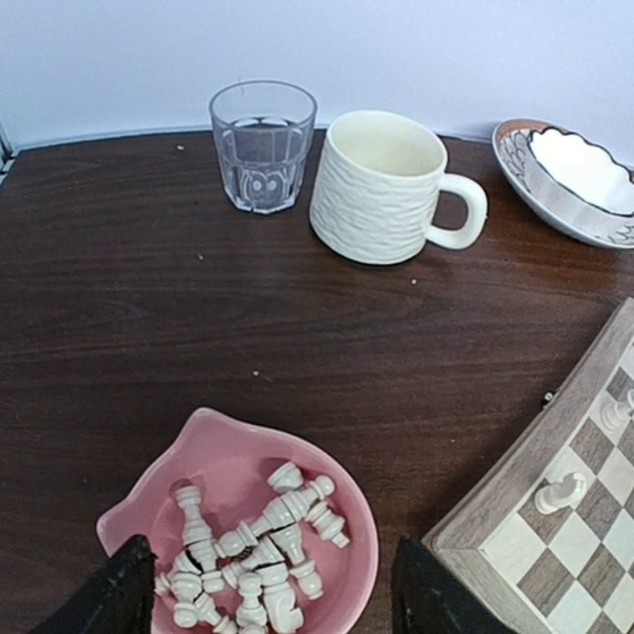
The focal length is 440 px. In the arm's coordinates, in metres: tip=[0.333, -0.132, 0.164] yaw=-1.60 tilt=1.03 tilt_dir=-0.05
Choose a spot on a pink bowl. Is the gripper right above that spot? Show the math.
Pink bowl: pixel (229, 456)
Where the gripper would land: (266, 581)
Gap right in the image ≈ -0.021 m
Gap up in the image ≈ 0.069 m
Image right, in the arm's axes = (cos(yaw), sin(yaw)) = (cos(-1.60), sin(-1.60)) = (-0.029, -1.000)
Image up, in the arm's axes = (-sin(yaw), cos(yaw)) = (1.000, -0.029)
Move = gap right * image right + gap up * image up = -0.021 * (-0.029, -1.000) + 0.069 * (1.000, -0.029) = (0.070, 0.019) m
New position = tip + move = (0.333, -0.132) + (0.070, 0.019) = (0.403, -0.113) m
Distance to move = sqrt(0.070^2 + 0.019^2) = 0.073 m
Lined up (within 0.02 m)? 0.073 >= 0.02, so no
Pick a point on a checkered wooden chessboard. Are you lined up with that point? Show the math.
Checkered wooden chessboard: pixel (593, 567)
Where the gripper would land: (266, 581)
Gap right in the image ≈ 0.194 m
Gap up in the image ≈ -0.016 m (measured in the arm's xy plane; from this camera angle, the point appears above the landing spot)
Image right, in the arm's axes = (cos(yaw), sin(yaw)) = (cos(-1.60), sin(-1.60)) = (-0.029, -1.000)
Image up, in the arm's axes = (-sin(yaw), cos(yaw)) = (1.000, -0.029)
Move = gap right * image right + gap up * image up = 0.194 * (-0.029, -1.000) + (-0.016) * (1.000, -0.029) = (-0.022, -0.194) m
New position = tip + move = (0.333, -0.132) + (-0.022, -0.194) = (0.311, -0.326) m
Distance to move = sqrt((-0.022)^2 + (-0.194)^2) = 0.195 m
Lined up (within 0.02 m)? 0.195 >= 0.02, so no
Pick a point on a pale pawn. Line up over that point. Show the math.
Pale pawn: pixel (326, 522)
Where the gripper would land: (266, 581)
Gap right in the image ≈ 0.031 m
Gap up in the image ≈ 0.031 m
Image right, in the arm's axes = (cos(yaw), sin(yaw)) = (cos(-1.60), sin(-1.60)) = (-0.029, -1.000)
Image up, in the arm's axes = (-sin(yaw), cos(yaw)) = (1.000, -0.029)
Move = gap right * image right + gap up * image up = 0.031 * (-0.029, -1.000) + 0.031 * (1.000, -0.029) = (0.030, -0.032) m
New position = tip + move = (0.333, -0.132) + (0.030, -0.032) = (0.363, -0.164) m
Distance to move = sqrt(0.030^2 + (-0.032)^2) = 0.044 m
Lined up before the move (within 0.02 m)? 0.044 >= 0.02, so no
